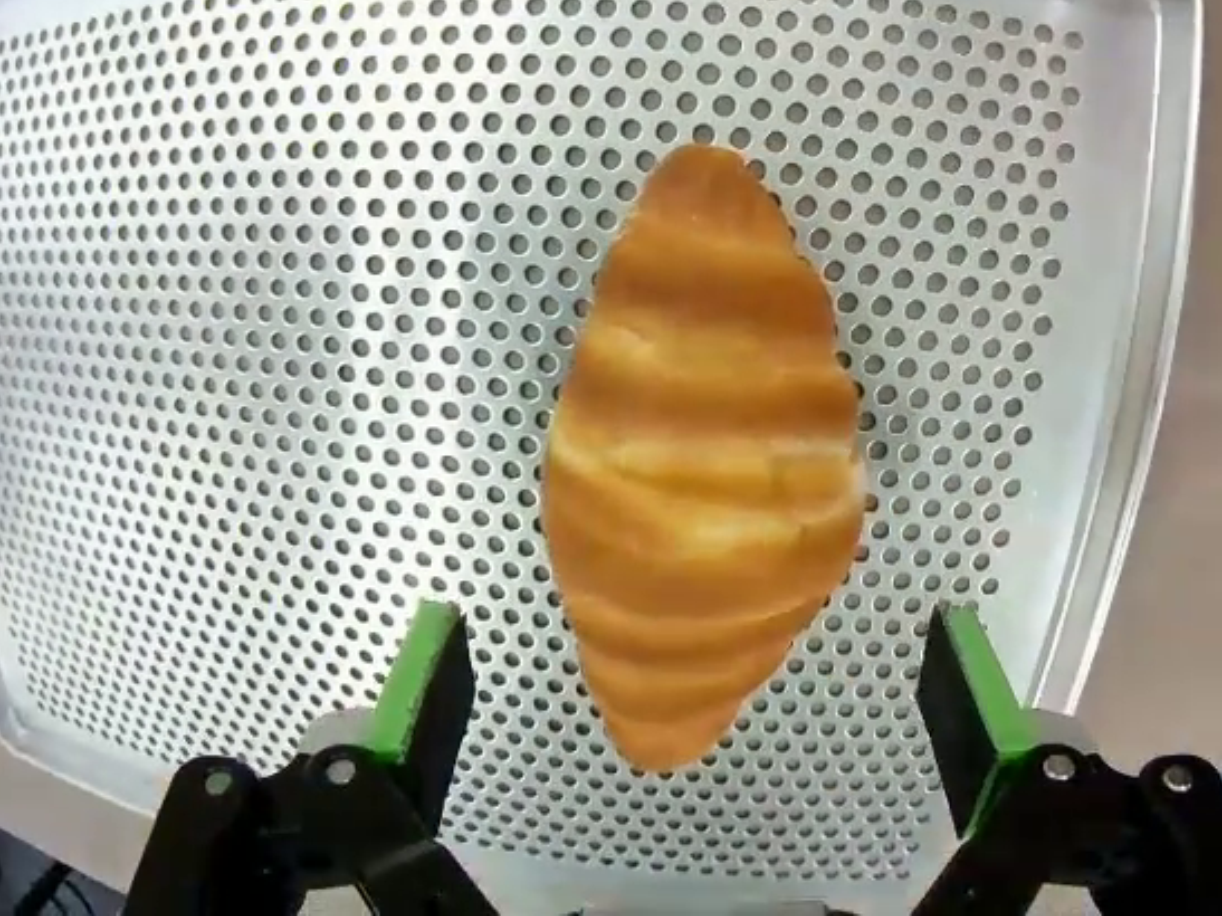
Tell me whether the bread needs to go down or up in the image to reach the perforated metal tray near column 246, row 291.
up
which direction does the perforated metal tray near column 246, row 291 need to be dragged to reach the bread, right or left?
right
With the gripper fingers opening to 4 cm, is the bread too wide to fit between them?
yes
